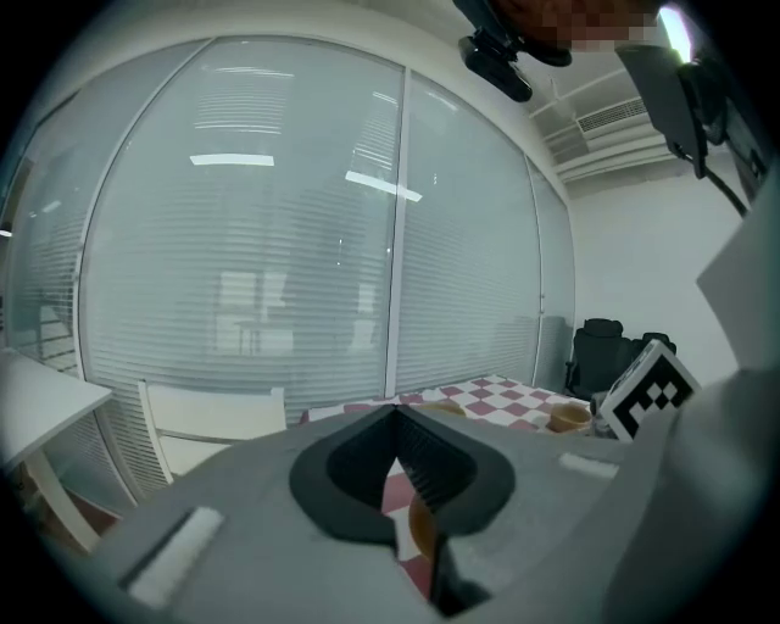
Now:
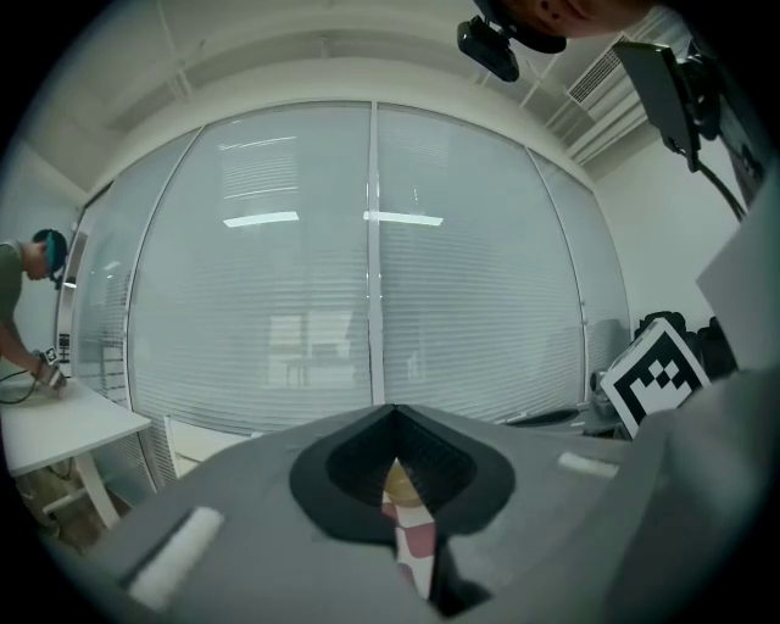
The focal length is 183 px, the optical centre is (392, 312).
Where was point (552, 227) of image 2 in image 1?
[531, 229]
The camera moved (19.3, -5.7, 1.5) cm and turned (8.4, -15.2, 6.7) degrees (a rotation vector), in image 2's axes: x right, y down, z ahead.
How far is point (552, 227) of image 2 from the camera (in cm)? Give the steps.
Match in image 1: (531, 229)
Lens distortion: too large to triangulate
Depth ≈ 74.5 cm
